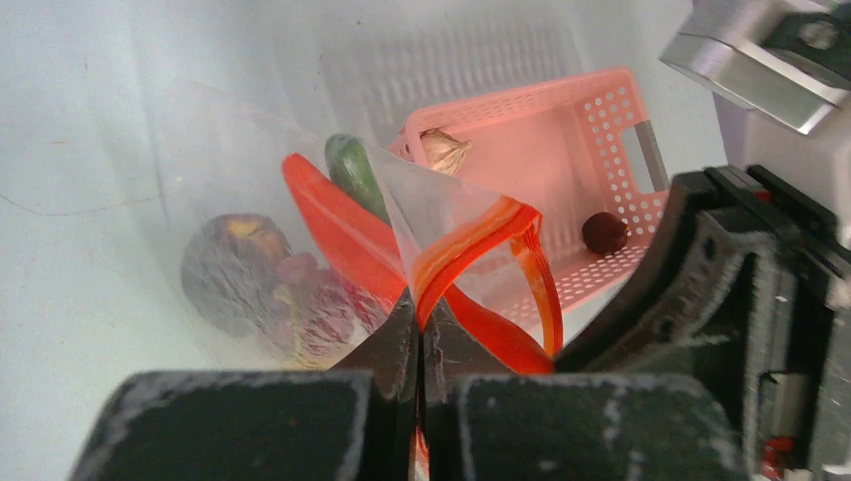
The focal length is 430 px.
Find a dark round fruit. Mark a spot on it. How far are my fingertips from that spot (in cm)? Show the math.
Where the fingertips would meet: at (423, 296), depth ≈ 14.9 cm
Dark round fruit: at (604, 229), depth ≈ 50.1 cm
Forward = object depth - fingertip depth = 50.1 - 14.9 = 35.2 cm
Right of the fingertips ≈ 20.6 cm
Down from the fingertips ≈ -3.2 cm
Distance = sqrt(forward^2 + right^2 + down^2) = sqrt(35.2^2 + 20.6^2 + (-3.2)^2) = 40.9 cm
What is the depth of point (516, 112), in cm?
48.0
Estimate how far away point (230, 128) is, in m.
0.359
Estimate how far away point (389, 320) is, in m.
0.110
